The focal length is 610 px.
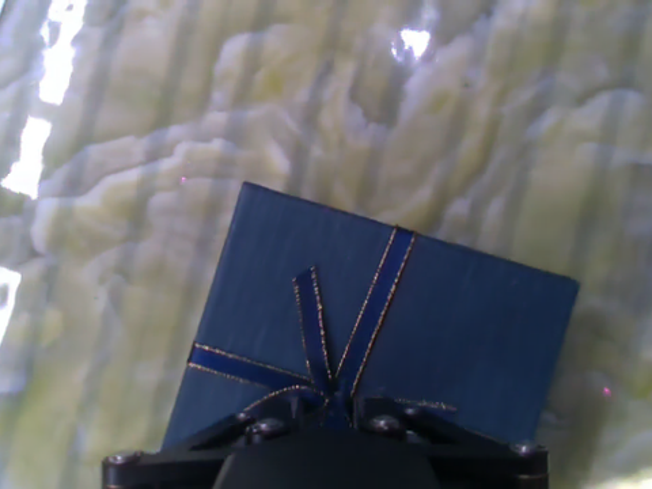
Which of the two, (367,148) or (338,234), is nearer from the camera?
(338,234)

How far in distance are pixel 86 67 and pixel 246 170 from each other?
10.6 centimetres

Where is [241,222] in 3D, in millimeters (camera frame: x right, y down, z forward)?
(-36, -10, 261)

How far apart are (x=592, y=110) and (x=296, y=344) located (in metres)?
0.205

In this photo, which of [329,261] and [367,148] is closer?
[329,261]

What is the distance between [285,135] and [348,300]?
118mm

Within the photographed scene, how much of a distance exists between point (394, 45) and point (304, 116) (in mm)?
62

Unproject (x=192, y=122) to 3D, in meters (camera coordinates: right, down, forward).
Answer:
(-0.074, -0.067, 0.339)

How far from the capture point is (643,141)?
326 millimetres

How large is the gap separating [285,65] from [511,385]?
0.202 m

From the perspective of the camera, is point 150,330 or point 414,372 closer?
point 414,372

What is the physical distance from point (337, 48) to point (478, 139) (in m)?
0.092

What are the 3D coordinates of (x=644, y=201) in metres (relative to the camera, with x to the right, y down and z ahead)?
(0.170, -0.023, 0.326)

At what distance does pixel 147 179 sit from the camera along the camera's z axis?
0.340 meters

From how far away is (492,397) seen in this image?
0.255 meters

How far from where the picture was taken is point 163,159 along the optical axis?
33.9 cm

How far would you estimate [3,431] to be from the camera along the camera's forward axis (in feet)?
1.120

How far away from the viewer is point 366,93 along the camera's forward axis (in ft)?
1.096

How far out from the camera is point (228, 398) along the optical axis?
0.261 metres

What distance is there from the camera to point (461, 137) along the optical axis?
33.1cm

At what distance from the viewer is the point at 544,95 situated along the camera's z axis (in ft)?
1.080
